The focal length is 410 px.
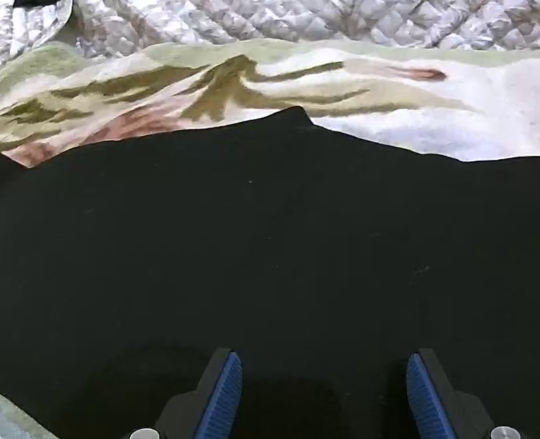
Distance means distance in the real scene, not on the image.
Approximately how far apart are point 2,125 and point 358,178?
15.73 inches

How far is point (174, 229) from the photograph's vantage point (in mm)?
198

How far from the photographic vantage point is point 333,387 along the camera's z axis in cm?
12.2

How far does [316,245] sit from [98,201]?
139 mm

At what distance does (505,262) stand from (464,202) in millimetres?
42

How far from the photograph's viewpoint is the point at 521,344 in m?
0.113

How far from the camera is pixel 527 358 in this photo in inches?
4.26

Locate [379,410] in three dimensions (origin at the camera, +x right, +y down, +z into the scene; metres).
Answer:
(0.033, 0.059, 0.113)

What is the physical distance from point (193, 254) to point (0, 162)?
29.1 centimetres

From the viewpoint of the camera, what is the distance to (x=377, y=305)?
14.2 centimetres

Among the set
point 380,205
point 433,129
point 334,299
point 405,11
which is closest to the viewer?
point 334,299

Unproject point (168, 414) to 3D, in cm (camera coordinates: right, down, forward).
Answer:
(-2.5, 4.4, 8.4)

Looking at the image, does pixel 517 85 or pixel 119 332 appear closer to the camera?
pixel 119 332

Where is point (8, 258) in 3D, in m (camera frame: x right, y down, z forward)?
(-0.160, 0.019, 0.210)

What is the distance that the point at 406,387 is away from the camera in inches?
4.55

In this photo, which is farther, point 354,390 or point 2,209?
point 2,209

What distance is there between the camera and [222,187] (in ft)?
0.718

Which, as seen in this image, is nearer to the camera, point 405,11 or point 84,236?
point 84,236

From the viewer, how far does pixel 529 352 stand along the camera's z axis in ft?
0.358

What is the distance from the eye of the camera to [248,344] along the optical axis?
142 millimetres

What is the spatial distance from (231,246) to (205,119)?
0.663 feet

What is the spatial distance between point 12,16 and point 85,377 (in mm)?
657

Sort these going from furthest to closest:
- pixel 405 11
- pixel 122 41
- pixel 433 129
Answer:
1. pixel 122 41
2. pixel 405 11
3. pixel 433 129
